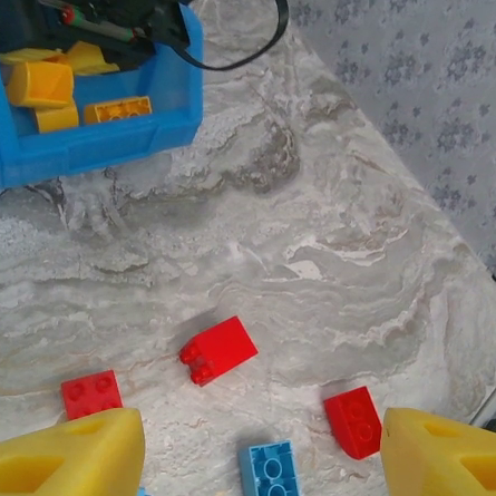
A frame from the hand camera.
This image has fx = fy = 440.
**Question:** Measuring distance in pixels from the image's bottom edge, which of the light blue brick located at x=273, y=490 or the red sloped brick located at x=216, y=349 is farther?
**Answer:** the red sloped brick

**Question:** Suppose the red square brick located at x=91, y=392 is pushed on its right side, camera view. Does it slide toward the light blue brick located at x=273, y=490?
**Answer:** no

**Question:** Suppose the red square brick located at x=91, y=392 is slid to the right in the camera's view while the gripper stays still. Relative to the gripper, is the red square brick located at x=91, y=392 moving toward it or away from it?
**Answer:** toward it

